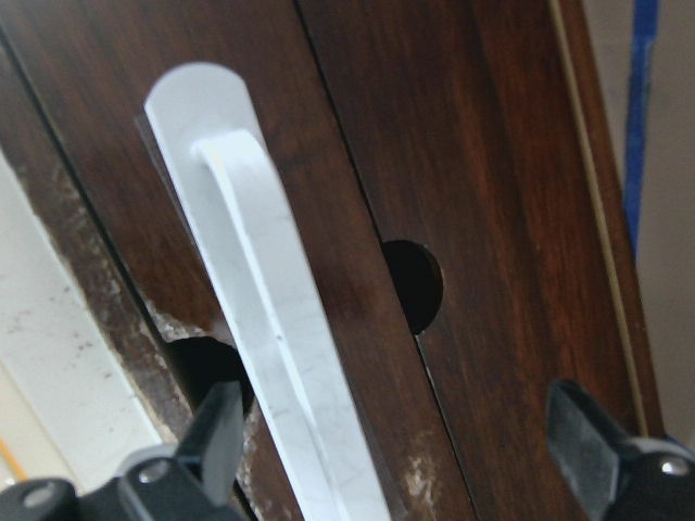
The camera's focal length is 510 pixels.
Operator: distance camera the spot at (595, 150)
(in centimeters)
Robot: 20.8 centimetres
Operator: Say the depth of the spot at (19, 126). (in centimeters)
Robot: 13.2 centimetres
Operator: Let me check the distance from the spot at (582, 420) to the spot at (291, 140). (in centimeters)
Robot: 11.4 centimetres
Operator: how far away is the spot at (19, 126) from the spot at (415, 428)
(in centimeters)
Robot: 16.4 centimetres
